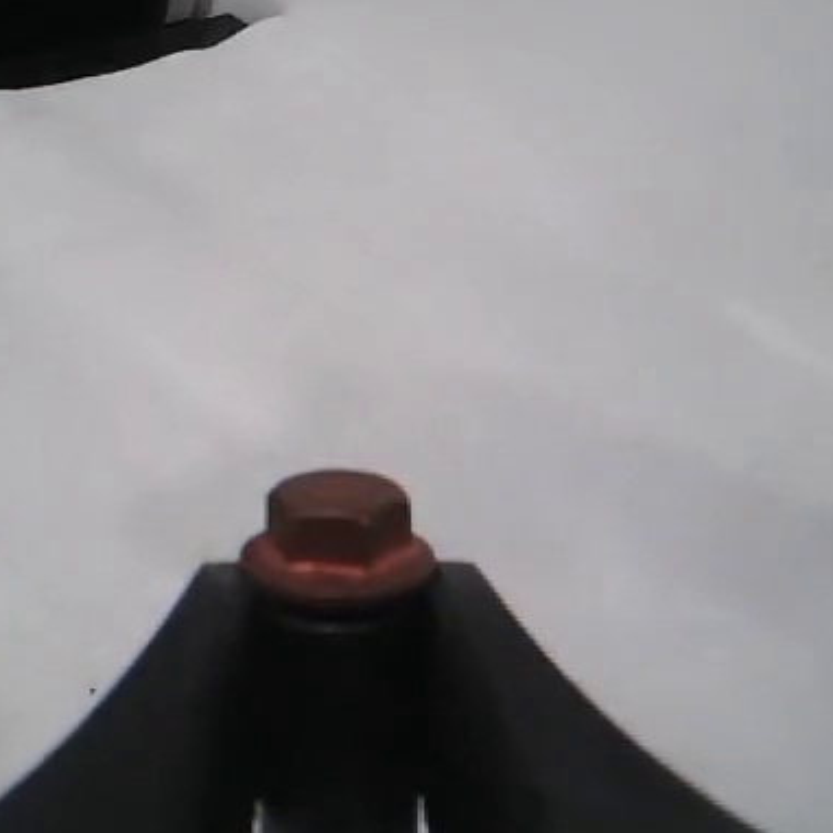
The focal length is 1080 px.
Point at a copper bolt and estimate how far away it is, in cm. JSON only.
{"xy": [335, 543], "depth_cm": 10.8}
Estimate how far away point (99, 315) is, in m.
0.524
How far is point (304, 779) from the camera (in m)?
0.108
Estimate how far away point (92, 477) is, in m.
0.446
